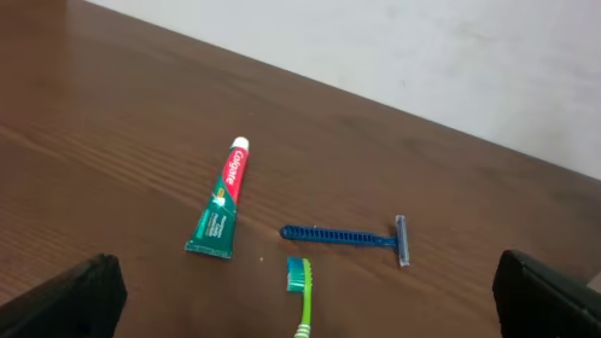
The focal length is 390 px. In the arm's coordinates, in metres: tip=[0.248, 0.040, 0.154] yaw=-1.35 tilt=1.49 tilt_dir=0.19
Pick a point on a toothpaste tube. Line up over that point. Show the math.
Toothpaste tube: pixel (209, 242)
Going straight down, the gripper lands: below the picture
Offset right in the picture ≈ -0.025 m
Offset up in the picture ≈ 0.146 m
Picture right, in the arm's axes = (cos(yaw), sin(yaw)) = (cos(-1.35), sin(-1.35)) = (0.219, -0.976)
Picture up, in the arm's axes = (-sin(yaw), cos(yaw)) = (0.976, 0.219)
Move = offset right × picture right + offset up × picture up = -0.025 × (0.219, -0.976) + 0.146 × (0.976, 0.219) = (0.137, 0.056) m
New position = tip + move = (0.248, 0.040) + (0.137, 0.056) = (0.385, 0.096) m
Distance to move = √(0.137² + 0.056²) = 0.148 m
Lined up to begin with (within 0.02 m)? 0.148 ≥ 0.02, so no
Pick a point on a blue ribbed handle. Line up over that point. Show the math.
Blue ribbed handle: pixel (314, 234)
Going straight down, the gripper lands: below the picture
Offset right in the picture ≈ 0.059 m
Offset up in the picture ≈ 0.178 m
Picture right, in the arm's axes = (cos(yaw), sin(yaw)) = (cos(-1.35), sin(-1.35)) = (0.219, -0.976)
Picture up, in the arm's axes = (-sin(yaw), cos(yaw)) = (0.976, 0.219)
Move = offset right × picture right + offset up × picture up = 0.059 × (0.219, -0.976) + 0.178 × (0.976, 0.219) = (0.187, -0.019) m
New position = tip + move = (0.248, 0.040) + (0.187, -0.019) = (0.435, 0.021) m
Distance to move = √(0.187² + (-0.019)²) = 0.188 m
Lined up to begin with (within 0.02 m)? 0.188 ≥ 0.02, so no
